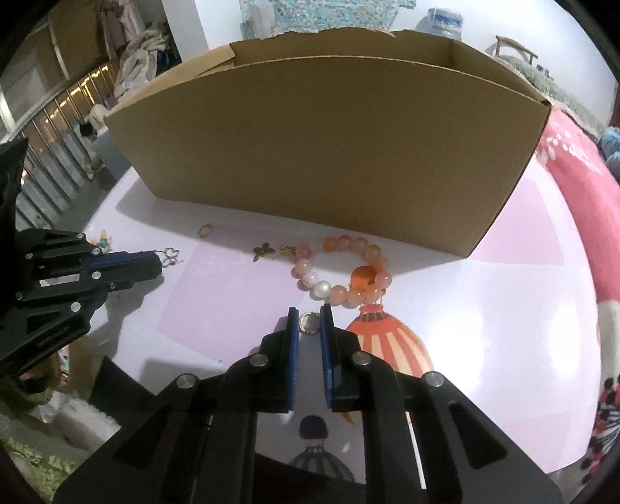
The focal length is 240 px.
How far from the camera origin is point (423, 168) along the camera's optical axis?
9.1cm

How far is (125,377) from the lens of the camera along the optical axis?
11.6cm

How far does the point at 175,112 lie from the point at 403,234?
0.15 m

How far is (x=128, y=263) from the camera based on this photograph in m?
0.12

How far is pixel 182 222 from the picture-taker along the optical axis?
0.604 ft

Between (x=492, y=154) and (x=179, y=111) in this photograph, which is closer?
(x=492, y=154)

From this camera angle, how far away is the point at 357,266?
140 mm

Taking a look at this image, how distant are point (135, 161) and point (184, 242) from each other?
0.10 m

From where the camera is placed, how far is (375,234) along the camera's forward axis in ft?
0.48

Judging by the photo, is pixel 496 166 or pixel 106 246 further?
pixel 106 246

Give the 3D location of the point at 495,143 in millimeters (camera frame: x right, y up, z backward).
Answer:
(73, 44, -64)

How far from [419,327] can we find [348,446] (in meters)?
0.07

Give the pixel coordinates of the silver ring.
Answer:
(309, 322)

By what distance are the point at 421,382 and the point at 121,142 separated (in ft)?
0.83

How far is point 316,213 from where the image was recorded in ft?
0.49

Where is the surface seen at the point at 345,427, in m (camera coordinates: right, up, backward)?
(0.018, -0.084, -0.095)

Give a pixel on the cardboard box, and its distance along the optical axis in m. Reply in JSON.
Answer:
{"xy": [329, 147], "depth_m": 0.100}

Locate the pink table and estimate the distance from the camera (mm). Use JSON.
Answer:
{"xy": [484, 310], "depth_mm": 111}

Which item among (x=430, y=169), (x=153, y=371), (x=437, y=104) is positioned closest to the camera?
(x=437, y=104)

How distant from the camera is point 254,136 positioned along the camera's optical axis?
10.6cm
